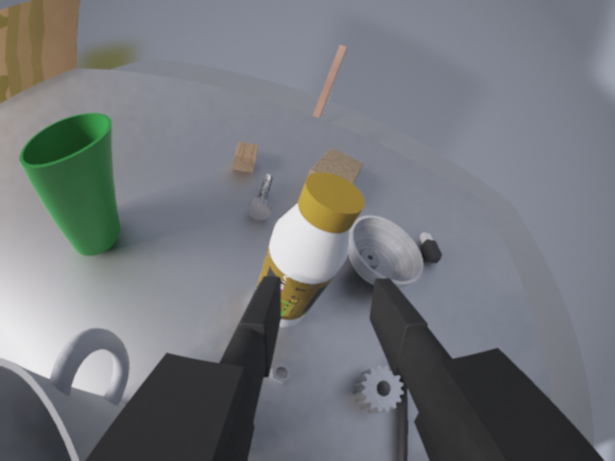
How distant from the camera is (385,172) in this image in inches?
16.77

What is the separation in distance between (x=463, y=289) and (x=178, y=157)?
1.361 feet

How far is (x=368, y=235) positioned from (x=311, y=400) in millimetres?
178

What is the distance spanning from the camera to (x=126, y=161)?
23.9 cm

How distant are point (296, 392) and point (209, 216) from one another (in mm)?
176

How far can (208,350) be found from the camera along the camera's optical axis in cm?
14.5

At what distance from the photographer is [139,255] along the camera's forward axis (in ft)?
0.565

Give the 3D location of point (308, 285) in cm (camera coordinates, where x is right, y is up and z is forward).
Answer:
(0.1, -3.0, 13.1)

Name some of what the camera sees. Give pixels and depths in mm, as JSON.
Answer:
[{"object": "gear", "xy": [384, 386], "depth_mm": 154}, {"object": "cup", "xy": [76, 180], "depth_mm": 101}, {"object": "bolt", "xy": [260, 205], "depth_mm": 230}, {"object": "bottle", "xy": [311, 242], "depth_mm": 115}, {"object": "bowl", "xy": [389, 250], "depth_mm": 262}, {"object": "pencil", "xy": [403, 423], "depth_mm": 136}]

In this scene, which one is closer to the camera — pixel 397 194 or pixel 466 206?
pixel 397 194

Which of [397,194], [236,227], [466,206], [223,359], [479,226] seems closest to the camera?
[223,359]

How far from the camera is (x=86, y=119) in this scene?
12.2cm

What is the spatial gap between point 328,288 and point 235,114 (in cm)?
36.5

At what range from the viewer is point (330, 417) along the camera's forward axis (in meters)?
0.136

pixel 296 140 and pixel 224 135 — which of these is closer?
pixel 224 135

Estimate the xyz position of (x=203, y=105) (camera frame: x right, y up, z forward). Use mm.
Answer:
(-205, 247, 405)

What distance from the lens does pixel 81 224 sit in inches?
4.86

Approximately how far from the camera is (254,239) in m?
0.226
